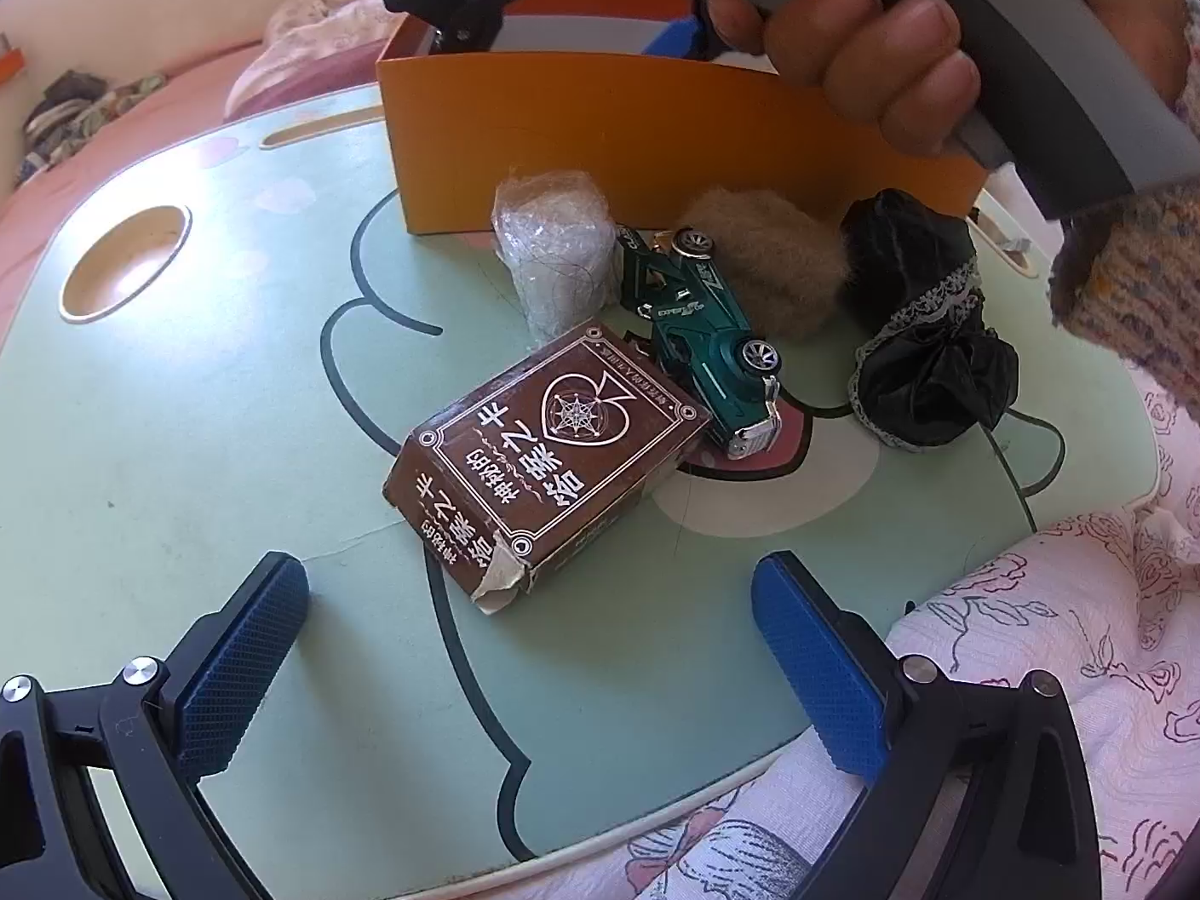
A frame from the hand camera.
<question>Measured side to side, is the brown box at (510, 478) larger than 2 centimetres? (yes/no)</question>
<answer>Yes.</answer>
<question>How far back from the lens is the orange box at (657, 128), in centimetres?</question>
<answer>14.0 centimetres.</answer>
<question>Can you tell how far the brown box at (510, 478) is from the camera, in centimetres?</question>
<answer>10.4 centimetres.</answer>
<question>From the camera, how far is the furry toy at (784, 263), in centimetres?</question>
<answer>13.6 centimetres.</answer>
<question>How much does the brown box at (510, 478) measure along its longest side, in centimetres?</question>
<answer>6.6 centimetres.</answer>
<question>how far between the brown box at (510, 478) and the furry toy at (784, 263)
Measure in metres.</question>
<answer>0.101 metres.</answer>
